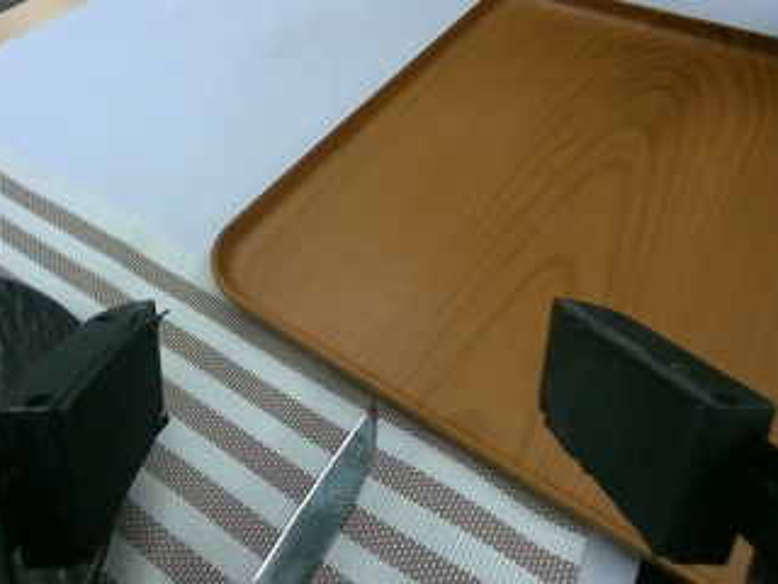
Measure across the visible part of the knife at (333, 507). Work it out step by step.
Real size ≈ 1.7 cm
Opposite edges: (309, 492), (348, 517)
Size in pixels = sqrt((348 - 309)^2 + (517 - 492)^2) = 46 px
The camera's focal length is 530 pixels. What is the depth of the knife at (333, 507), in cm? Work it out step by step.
Distance = focal length * real size / size in pixels = 530 * 1.7 / 46 = 19.6 cm
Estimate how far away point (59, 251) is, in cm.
28.0
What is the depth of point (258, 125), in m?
0.34
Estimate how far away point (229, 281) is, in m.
0.26
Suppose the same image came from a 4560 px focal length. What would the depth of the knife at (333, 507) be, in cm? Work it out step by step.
Distance = focal length * real size / size in pixels = 4560 * 1.7 / 46 = 168.5 cm
